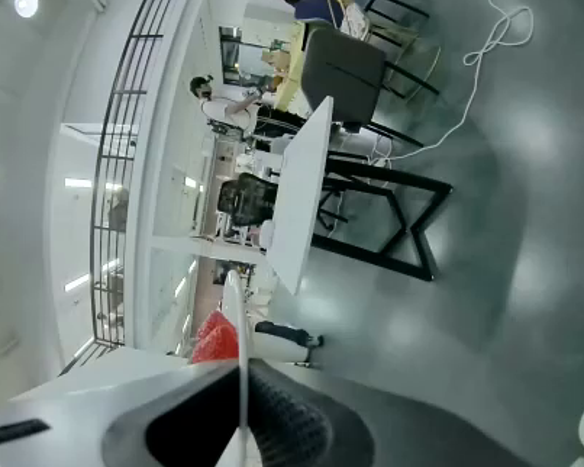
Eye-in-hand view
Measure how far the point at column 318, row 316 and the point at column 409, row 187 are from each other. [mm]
1471mm.
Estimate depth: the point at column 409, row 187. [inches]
53.5in.
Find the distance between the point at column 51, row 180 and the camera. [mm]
2808mm.
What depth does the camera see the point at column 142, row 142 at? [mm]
3039mm.
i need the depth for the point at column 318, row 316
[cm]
217.2cm.
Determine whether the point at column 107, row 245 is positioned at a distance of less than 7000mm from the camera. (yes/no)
Yes.
